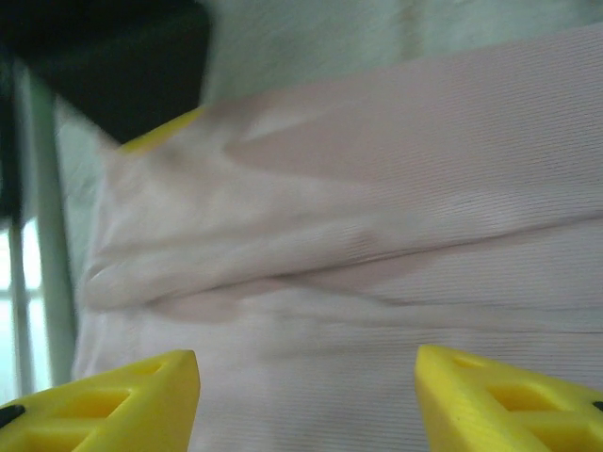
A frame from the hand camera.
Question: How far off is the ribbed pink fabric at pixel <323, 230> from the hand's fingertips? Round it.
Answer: 8 cm

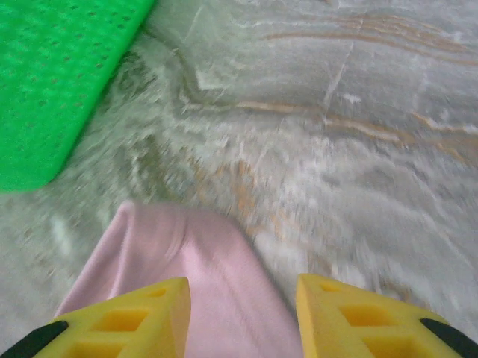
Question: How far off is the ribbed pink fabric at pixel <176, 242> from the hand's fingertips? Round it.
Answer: 8 cm

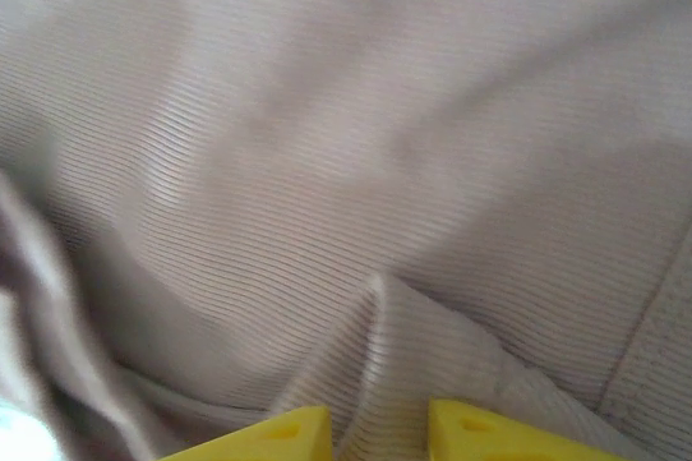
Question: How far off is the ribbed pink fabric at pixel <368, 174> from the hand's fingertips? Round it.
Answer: 5 cm

